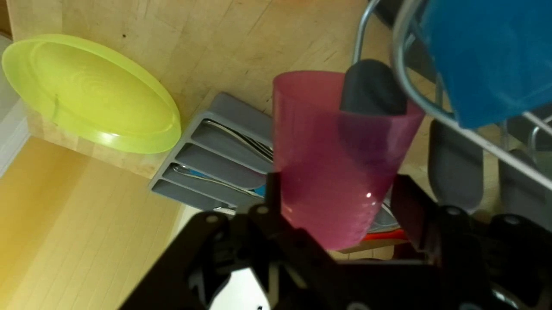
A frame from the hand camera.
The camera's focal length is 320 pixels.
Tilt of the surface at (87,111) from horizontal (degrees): 4
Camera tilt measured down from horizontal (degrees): 32
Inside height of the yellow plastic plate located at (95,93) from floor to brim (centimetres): 2.0
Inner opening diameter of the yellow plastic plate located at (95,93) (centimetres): 17.9
